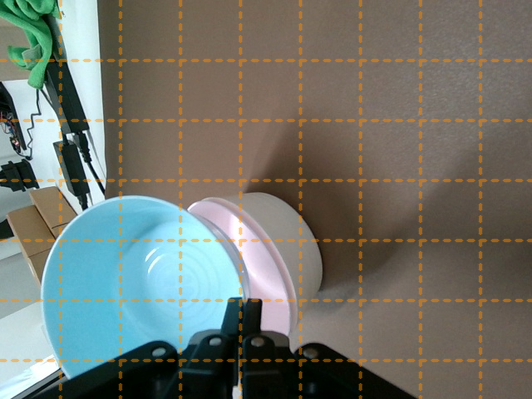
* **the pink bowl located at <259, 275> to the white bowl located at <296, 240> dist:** 1.5 in.
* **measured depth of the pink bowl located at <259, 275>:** 9.1 in.
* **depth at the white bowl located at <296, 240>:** 8.7 in.
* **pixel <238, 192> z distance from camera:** 11.7 in.
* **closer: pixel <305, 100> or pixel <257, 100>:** Pixel <305, 100>.
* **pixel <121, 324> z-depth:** 8.0 in.
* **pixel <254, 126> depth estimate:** 9.9 in.
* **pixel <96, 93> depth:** 18.6 in.
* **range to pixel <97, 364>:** 7.2 in.
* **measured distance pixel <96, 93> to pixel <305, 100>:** 15.6 in.
